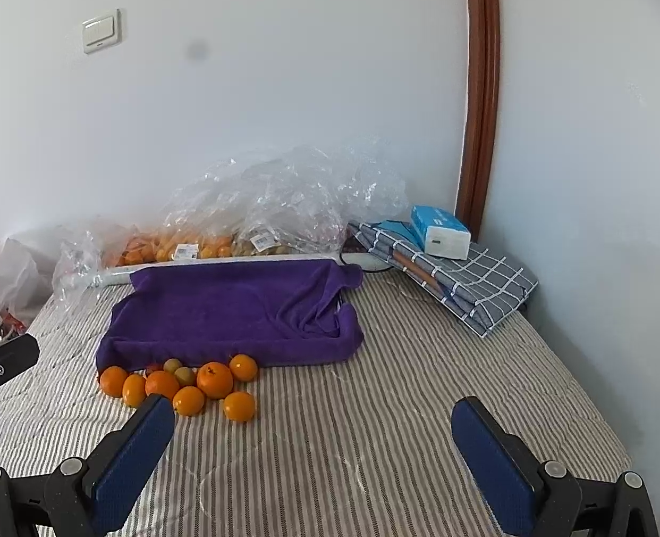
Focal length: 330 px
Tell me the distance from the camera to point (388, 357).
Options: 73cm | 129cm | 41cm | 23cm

41cm

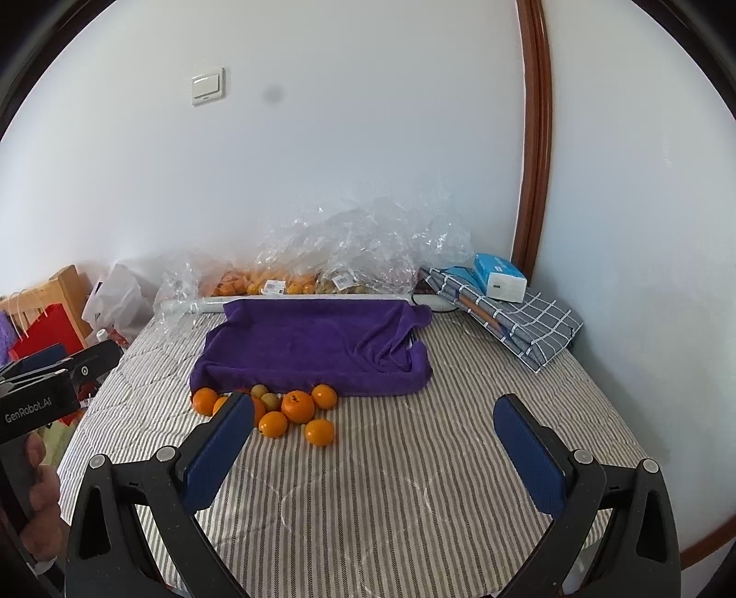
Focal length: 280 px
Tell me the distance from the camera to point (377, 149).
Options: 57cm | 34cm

57cm

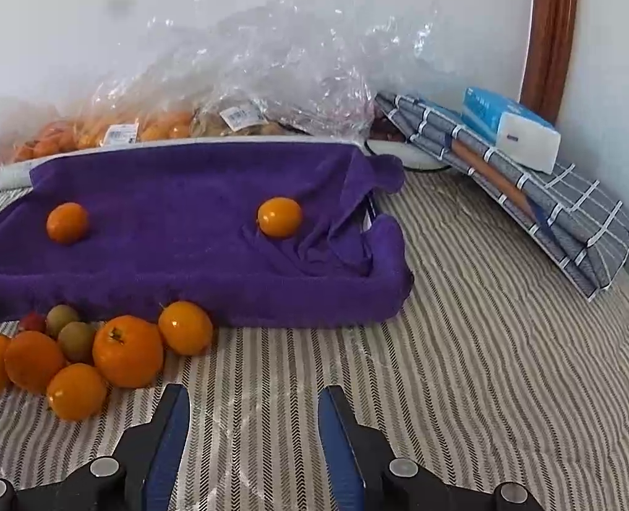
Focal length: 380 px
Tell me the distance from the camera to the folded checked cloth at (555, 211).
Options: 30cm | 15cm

30cm

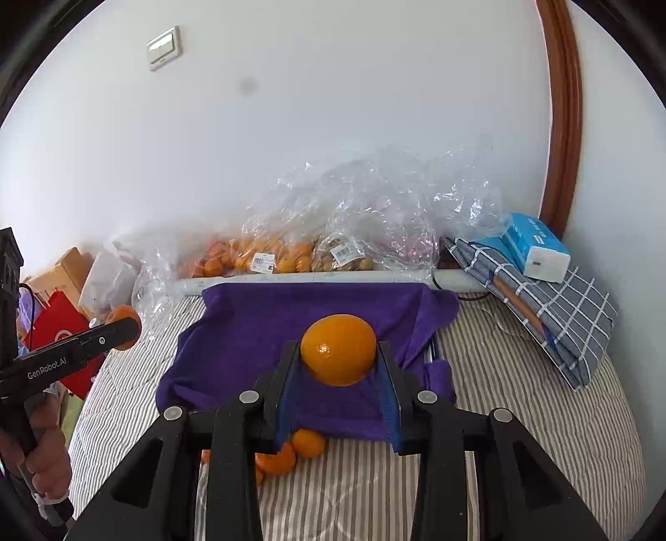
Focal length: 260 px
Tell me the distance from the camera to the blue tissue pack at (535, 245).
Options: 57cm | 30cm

30cm

